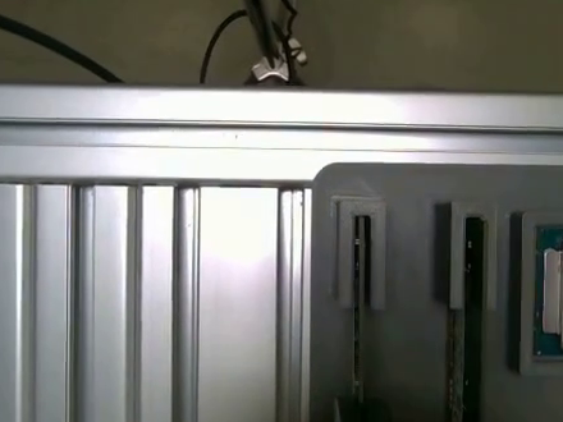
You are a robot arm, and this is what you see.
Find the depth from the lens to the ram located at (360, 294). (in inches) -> approx. 6.5 inches
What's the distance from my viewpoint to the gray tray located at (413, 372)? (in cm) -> approx. 18.0 centimetres
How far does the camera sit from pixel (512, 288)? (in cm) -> approx. 17.5 centimetres
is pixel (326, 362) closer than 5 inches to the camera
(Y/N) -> N
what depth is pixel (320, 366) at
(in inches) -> approx. 7.2 inches
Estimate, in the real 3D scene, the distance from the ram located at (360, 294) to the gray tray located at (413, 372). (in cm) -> approx. 4.2 centimetres
